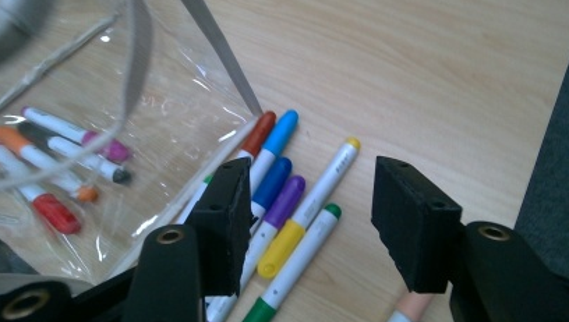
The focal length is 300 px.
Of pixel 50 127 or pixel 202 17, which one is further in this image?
pixel 50 127

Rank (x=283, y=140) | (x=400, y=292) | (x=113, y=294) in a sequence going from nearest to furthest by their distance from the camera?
(x=113, y=294), (x=400, y=292), (x=283, y=140)

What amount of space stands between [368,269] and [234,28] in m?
0.285

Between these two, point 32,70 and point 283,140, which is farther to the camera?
point 32,70

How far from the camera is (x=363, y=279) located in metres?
0.229

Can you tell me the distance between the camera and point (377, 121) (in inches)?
11.00

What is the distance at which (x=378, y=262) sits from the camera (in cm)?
23.2

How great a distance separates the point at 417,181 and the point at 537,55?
31.7 centimetres

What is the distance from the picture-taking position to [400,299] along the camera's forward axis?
21.9 centimetres

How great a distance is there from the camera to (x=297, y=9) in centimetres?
34.5

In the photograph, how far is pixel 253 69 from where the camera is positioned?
31.7 cm

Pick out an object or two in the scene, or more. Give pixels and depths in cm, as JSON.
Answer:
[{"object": "loose markers", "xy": [287, 201], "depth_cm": 24.3}, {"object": "pouch", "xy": [99, 128], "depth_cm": 30.4}]

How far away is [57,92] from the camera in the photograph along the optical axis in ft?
1.075

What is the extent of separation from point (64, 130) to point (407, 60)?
13.51 inches

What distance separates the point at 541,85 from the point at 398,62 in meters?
0.131

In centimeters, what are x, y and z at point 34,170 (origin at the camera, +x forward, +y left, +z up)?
(28.3, 23.4, -0.9)

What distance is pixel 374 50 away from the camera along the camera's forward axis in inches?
12.29

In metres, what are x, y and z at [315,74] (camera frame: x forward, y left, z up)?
(0.307, -0.032, 0.088)
